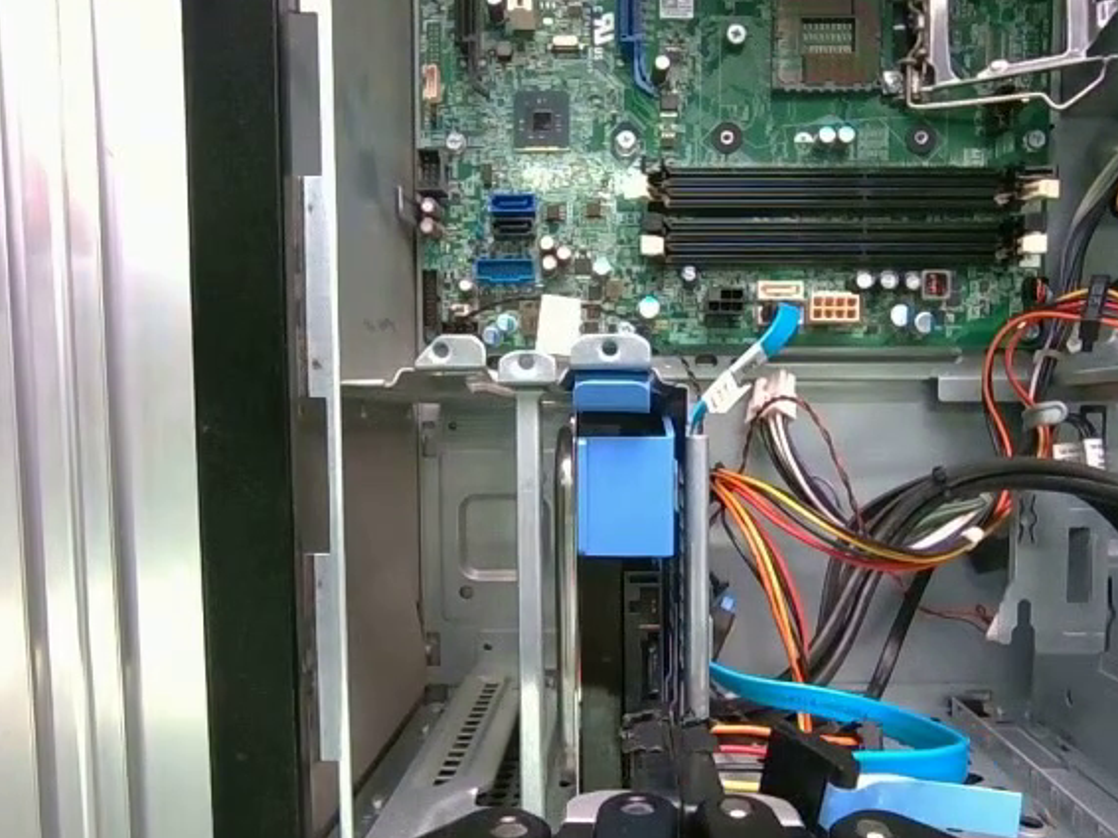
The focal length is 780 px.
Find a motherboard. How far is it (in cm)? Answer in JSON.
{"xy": [660, 163], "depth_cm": 29.3}
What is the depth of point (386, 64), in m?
0.270
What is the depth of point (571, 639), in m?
0.178
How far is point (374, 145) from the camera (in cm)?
25.6
